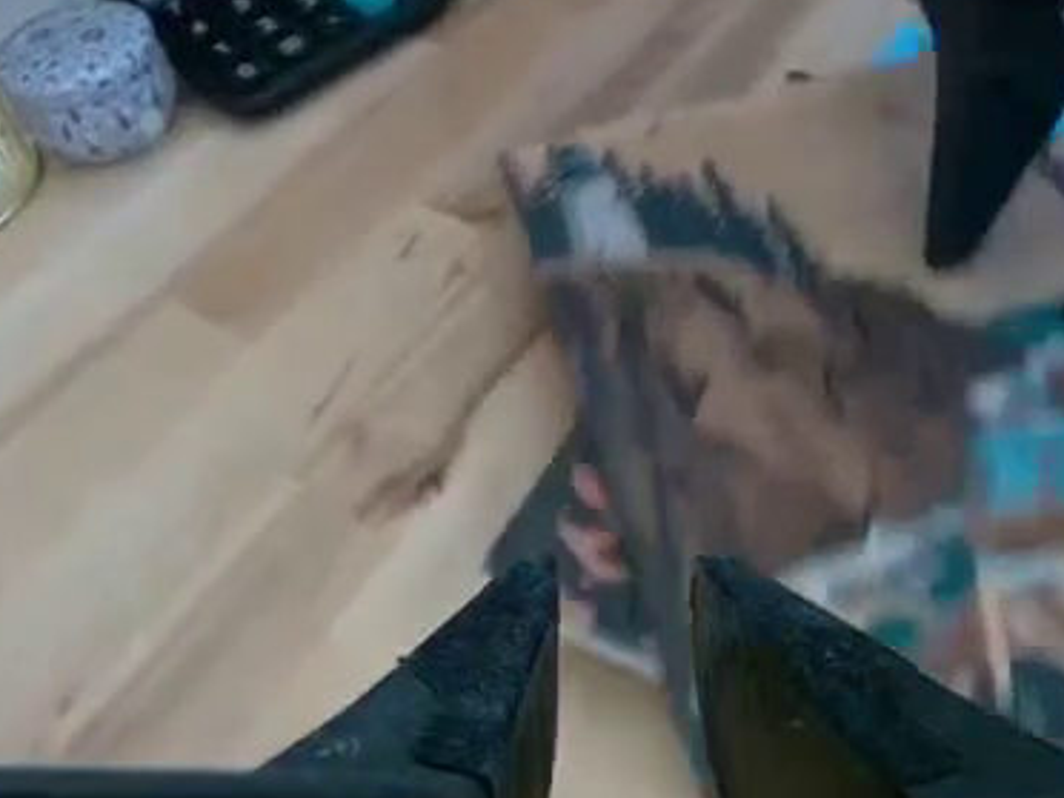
From the image, the width of the round patterned tin is estimated at 0.059m.
The z-distance from the camera to the round patterned tin is 0.339m.
